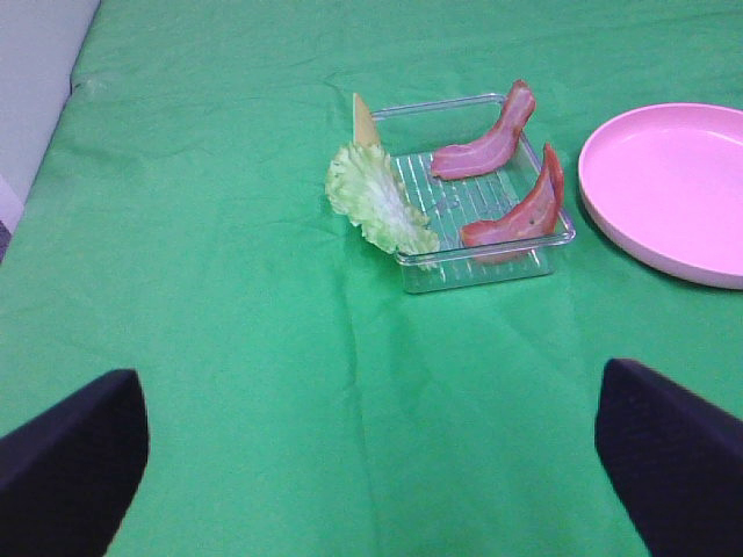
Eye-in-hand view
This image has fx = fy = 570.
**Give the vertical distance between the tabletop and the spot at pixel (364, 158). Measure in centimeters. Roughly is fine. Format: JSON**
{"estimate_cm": 7}

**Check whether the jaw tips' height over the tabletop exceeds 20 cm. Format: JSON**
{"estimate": true}

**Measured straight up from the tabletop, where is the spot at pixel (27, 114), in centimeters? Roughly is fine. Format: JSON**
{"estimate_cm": 4}

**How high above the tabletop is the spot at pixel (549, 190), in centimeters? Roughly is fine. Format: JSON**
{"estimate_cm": 5}

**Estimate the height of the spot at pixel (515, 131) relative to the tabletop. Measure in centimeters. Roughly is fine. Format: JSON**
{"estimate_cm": 5}

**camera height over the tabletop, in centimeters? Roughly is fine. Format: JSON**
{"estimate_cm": 36}

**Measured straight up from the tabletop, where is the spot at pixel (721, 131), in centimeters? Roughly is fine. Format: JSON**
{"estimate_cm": 2}

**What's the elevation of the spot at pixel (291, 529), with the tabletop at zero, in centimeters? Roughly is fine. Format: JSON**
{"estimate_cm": 0}

